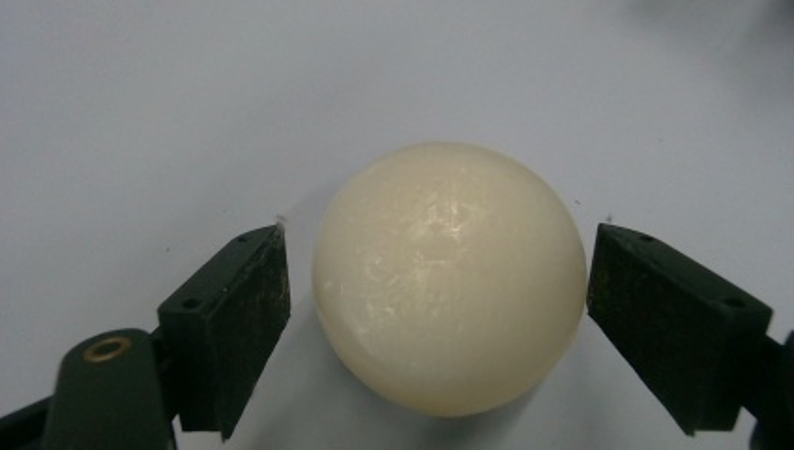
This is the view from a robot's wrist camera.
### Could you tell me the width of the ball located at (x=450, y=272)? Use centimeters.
About 6.4 cm.

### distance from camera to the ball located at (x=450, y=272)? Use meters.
About 0.090 m.

